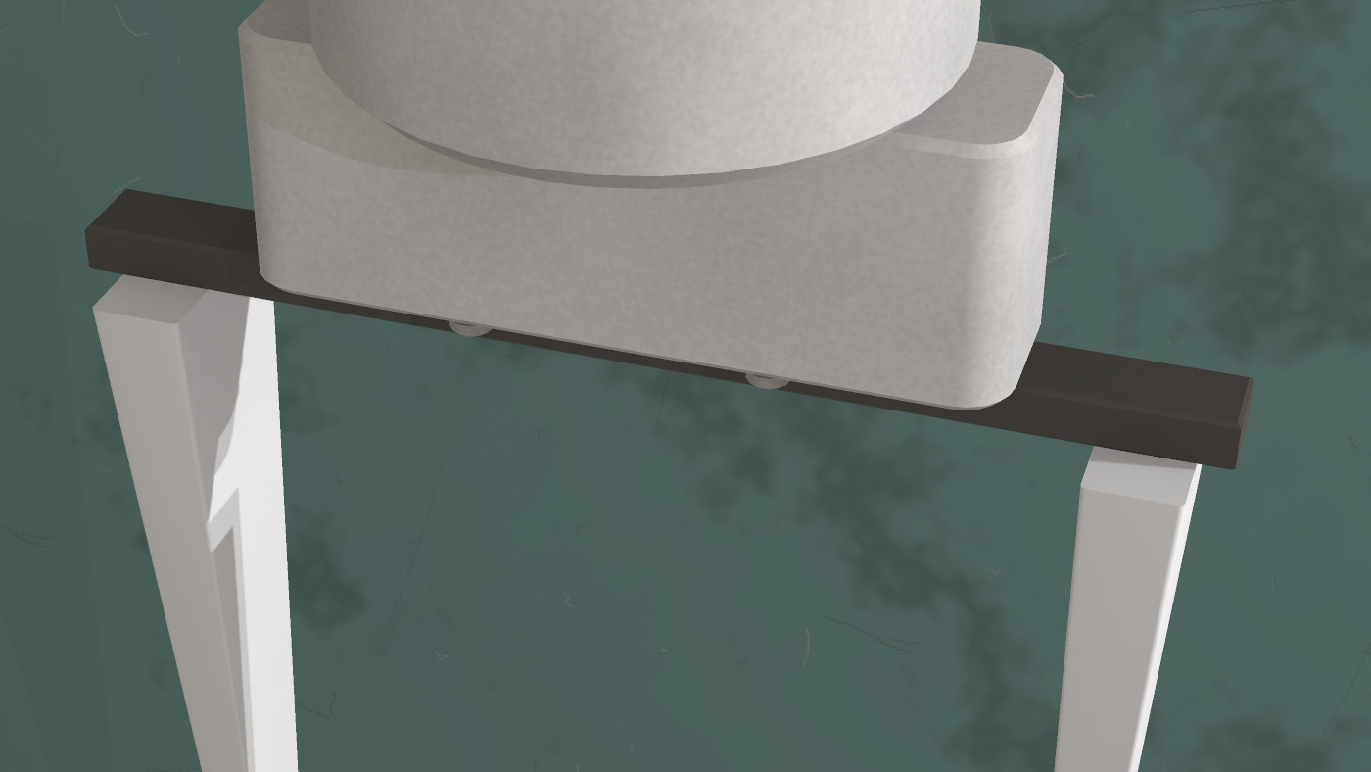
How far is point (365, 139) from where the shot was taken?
29.0 centimetres

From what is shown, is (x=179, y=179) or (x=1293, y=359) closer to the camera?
(x=1293, y=359)

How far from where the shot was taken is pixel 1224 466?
0.288 meters

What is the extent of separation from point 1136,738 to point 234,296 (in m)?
0.117

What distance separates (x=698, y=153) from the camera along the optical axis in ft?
0.843

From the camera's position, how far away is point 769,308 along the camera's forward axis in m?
0.286

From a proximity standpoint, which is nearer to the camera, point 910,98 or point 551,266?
point 910,98

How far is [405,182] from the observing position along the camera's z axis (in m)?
0.292

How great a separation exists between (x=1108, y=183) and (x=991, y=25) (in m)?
0.051

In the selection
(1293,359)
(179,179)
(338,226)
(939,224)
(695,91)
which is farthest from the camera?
(179,179)

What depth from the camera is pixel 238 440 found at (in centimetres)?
33.3

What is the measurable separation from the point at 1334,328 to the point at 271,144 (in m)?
0.470

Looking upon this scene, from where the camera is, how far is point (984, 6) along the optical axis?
717 mm

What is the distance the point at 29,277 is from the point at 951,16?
596 mm

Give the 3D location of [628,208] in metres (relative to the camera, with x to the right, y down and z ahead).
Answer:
(-0.006, -0.018, 0.285)

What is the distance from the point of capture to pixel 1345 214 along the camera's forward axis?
70.5cm

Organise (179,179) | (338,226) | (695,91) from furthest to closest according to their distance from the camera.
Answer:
1. (179,179)
2. (338,226)
3. (695,91)

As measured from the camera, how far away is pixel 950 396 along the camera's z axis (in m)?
0.285

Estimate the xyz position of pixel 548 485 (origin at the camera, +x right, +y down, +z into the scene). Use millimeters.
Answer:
(-39, 29, 790)

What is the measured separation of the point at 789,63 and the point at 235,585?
0.397 ft

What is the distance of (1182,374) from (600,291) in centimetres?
6.3

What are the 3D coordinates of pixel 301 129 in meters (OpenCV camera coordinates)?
(-0.041, -0.027, 0.292)
